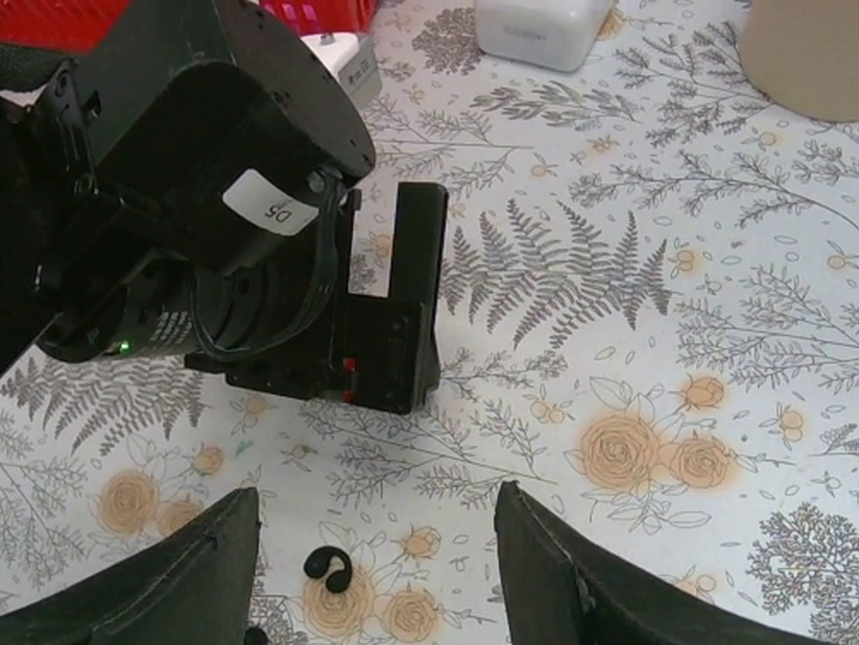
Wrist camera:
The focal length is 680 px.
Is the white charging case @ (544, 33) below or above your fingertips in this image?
Above

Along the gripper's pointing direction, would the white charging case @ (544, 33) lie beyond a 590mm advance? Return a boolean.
False

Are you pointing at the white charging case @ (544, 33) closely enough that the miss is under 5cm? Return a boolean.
False

